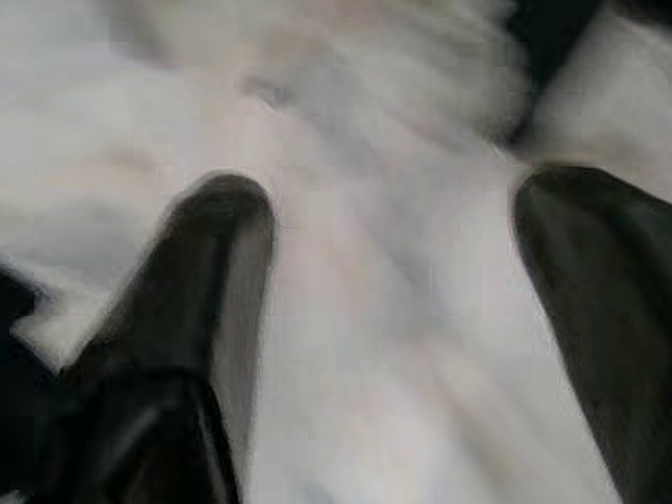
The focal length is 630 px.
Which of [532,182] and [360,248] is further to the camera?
[360,248]

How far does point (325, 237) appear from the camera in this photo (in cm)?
89.2

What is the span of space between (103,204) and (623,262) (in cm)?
85.0

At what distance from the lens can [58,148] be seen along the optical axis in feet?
2.874

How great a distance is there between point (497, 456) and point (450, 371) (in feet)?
0.402

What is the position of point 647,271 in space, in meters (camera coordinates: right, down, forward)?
(0.033, 0.002, 0.067)

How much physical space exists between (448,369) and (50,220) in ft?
1.862

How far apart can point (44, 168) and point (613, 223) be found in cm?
90.6

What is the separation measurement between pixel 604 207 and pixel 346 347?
2.562 ft

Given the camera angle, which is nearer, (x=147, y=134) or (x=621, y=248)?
(x=621, y=248)

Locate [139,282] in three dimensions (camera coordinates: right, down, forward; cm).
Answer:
(-2.2, 0.3, 7.1)

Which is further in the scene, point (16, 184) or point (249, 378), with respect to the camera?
point (16, 184)

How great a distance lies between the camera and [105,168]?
0.870m

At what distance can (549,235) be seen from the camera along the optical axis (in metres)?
0.088

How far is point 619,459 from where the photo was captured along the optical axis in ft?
0.252

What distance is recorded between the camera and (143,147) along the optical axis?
0.893m

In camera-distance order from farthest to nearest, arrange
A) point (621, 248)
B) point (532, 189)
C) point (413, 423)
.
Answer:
point (413, 423)
point (532, 189)
point (621, 248)

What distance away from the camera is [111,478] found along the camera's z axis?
0.065m

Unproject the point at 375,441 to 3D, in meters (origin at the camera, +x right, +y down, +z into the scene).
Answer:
(0.052, 0.243, 0.814)

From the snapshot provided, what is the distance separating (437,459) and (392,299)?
217 millimetres

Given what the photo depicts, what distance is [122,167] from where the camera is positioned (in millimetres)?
873

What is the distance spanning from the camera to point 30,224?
0.822 metres

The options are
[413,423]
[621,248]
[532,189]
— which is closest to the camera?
[621,248]
